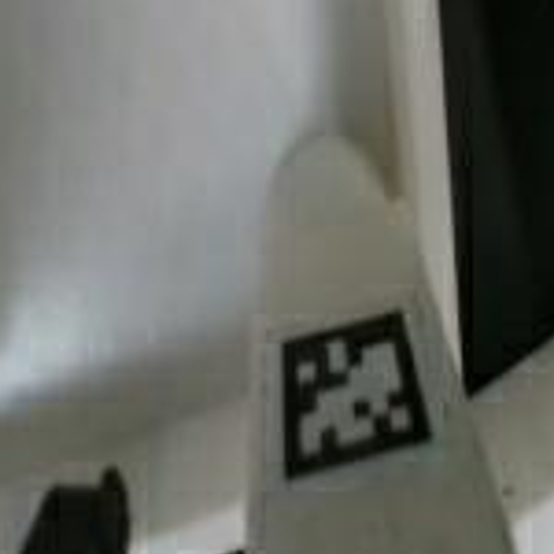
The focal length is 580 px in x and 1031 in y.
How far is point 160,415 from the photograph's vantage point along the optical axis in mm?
159

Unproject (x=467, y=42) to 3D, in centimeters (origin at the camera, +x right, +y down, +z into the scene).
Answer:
(4.6, -3.2, 13.6)

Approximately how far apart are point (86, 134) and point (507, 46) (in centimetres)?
10.1

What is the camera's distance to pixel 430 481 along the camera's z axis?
73 mm

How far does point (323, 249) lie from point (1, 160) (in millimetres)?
79

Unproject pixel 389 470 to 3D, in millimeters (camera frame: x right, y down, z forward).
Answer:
(15, 14, 75)

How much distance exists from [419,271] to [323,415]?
0.027 meters

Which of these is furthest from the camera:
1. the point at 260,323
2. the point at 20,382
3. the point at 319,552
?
the point at 20,382

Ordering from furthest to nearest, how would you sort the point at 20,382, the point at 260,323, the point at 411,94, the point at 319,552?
the point at 20,382 → the point at 411,94 → the point at 260,323 → the point at 319,552

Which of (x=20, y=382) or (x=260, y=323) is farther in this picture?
(x=20, y=382)

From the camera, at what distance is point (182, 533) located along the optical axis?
144 millimetres

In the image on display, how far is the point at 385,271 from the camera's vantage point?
0.336 ft

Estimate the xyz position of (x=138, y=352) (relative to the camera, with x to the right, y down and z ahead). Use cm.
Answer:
(-3.5, 1.1, 15.4)

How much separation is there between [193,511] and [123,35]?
65 millimetres

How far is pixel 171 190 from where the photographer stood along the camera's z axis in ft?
0.469

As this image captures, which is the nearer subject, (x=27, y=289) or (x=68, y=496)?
(x=68, y=496)

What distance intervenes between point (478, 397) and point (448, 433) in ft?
0.298

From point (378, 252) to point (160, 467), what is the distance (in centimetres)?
7.4

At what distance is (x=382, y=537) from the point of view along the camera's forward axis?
7.0 centimetres

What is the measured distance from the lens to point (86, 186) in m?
0.143

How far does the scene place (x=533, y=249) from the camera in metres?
0.150

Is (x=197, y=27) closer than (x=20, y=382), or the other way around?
(x=197, y=27)

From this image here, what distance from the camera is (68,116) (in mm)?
138
